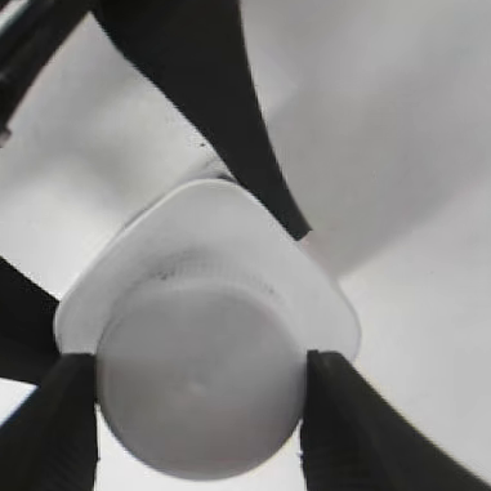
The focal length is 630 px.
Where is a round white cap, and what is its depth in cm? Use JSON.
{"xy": [196, 380], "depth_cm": 11.6}
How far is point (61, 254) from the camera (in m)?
0.24
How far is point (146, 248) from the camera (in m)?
0.14
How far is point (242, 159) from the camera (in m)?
0.14
